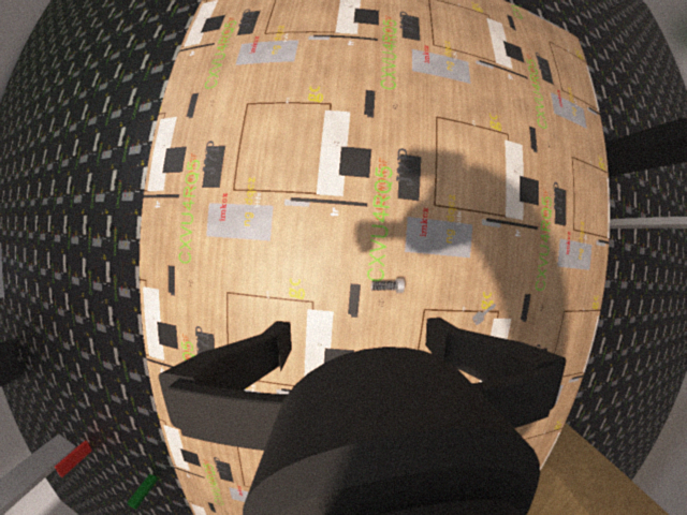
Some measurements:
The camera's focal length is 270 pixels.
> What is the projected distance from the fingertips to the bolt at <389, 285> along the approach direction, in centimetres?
About 26.6 centimeters.
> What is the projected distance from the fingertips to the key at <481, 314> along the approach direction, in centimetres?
About 28.2 centimeters.
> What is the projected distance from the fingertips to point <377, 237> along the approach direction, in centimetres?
About 28.2 centimeters.
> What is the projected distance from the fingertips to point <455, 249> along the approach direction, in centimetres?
About 28.2 centimeters.
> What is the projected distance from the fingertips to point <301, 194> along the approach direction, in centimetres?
About 28.0 centimeters.
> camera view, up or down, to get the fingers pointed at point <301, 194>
Up.
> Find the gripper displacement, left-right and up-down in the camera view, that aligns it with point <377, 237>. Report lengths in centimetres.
Right by 4.7 centimeters and up by 6.8 centimeters.
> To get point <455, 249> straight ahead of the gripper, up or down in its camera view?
Up.
